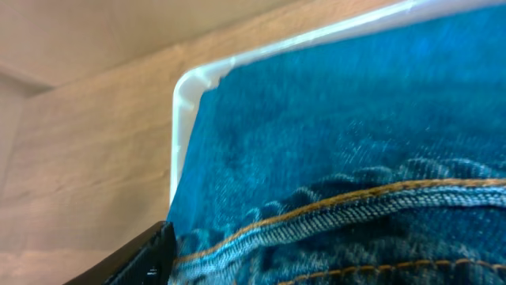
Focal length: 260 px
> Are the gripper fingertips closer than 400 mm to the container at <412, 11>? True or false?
true
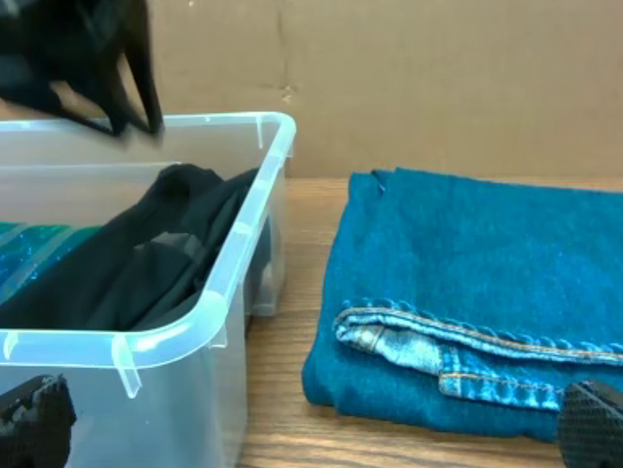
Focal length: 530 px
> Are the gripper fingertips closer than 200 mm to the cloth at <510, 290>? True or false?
false
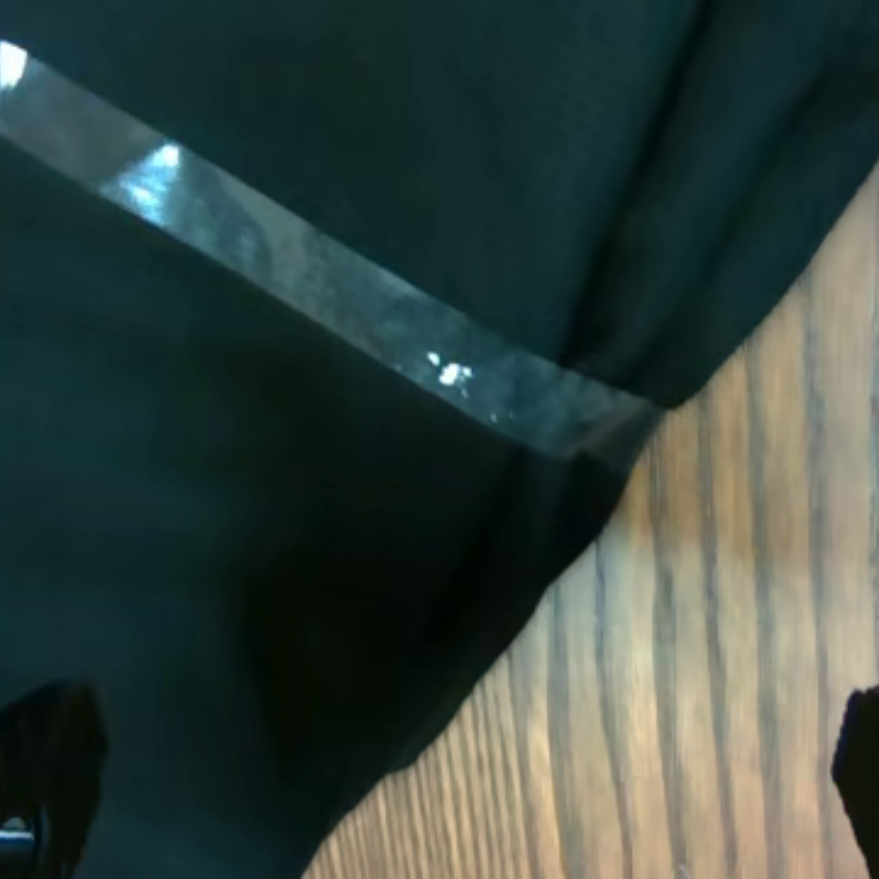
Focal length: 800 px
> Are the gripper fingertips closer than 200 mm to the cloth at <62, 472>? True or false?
true
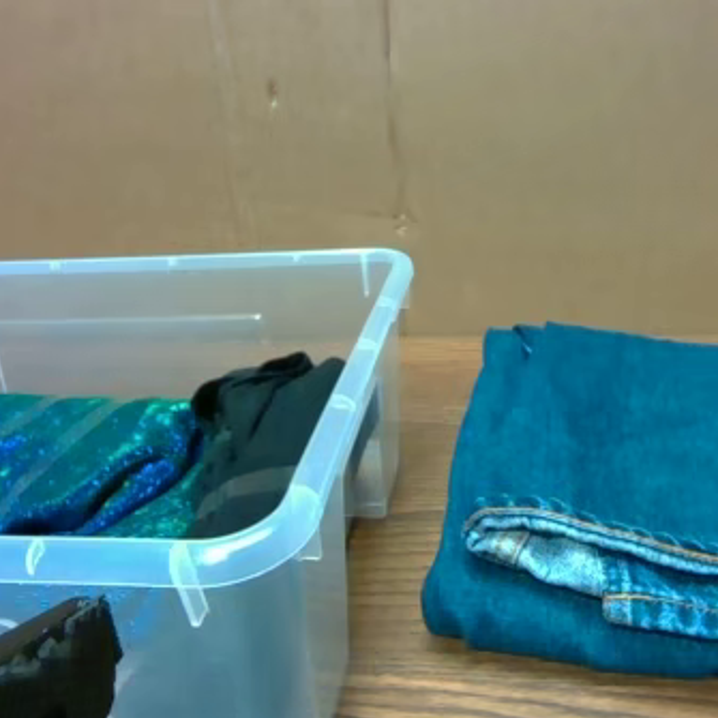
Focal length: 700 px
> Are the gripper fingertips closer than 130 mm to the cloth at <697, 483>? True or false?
false
